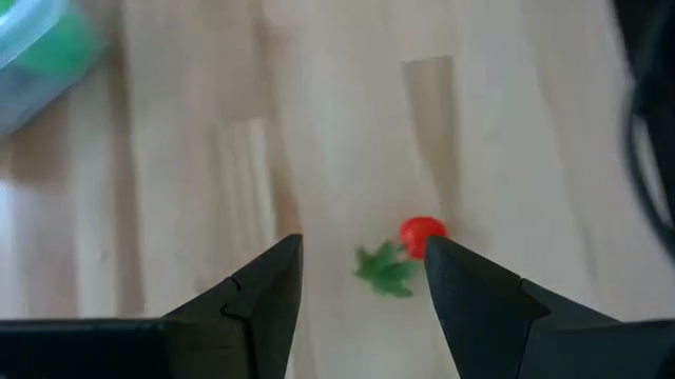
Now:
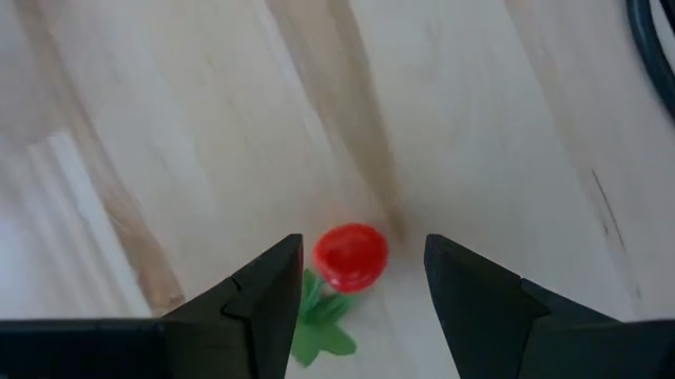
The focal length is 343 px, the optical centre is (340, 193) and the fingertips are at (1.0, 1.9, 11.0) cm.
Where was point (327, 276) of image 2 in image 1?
[405, 246]
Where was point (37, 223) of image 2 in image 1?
[223, 170]
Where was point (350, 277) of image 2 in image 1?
[420, 248]
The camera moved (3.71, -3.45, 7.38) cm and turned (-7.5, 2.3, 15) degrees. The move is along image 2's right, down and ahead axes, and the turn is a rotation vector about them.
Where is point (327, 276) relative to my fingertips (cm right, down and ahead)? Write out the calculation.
In image 1: (405, 246)
Lens distortion: small
With the camera's turn undone = (405, 246) rotated by (7.5, -2.3, -15) degrees = (396, 184)
Shift in y = 184 - 276 = -92 px
Pixels from centre = 184 - 193 = -9 px
Depth = (focal length * move down - pixels from centre * move ahead) / shift = (343 * (-3.45) - (-9) * 7.38) / (-92) = (-1183.35 - (-66.42)) / (-92) = -1116.93 / (-92) = 12.1 cm
Right of the camera = (x - centre x) * depth / focal length = (327 - 340) * 12.1 / 343 = -0.5 cm
Down from the camera = (y - centre y) * depth / focal length = (276 - 193) * 12.1 / 343 = 2.9 cm
From the fingertips = (right, down, depth) - fingertips = (-0.5, 2.9, 12.1) - (1.0, 1.9, 11.0) = (-1.5, 1.0, 1.1) cm
Between the fingers? maybe
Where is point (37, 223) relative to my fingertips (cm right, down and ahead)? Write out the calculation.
In image 1: (223, 170)
Lens distortion: small
With the camera's turn undone = (223, 170) rotated by (7.5, -2.3, -15) degrees = (198, 158)
Shift in x = 198 - 37 = 161 px
Pixels from centre = 198 - 340 = -142 px
Depth = (focal length * move right - pixels from centre * move ahead) / shift = (343 * 3.71 - (-142) * 7.38) / 161 = (1272.53 - (-1047.96)) / 161 = 2320.49 / 161 = 14.4 cm
Right of the camera: about -12.9 cm
Down from the camera: about 1.3 cm
From the fingertips = (right, down, depth) - fingertips = (-12.9, 1.3, 14.4) - (1.0, 1.9, 11.0) = (-13.9, -0.6, 3.4) cm
Between the fingers? no
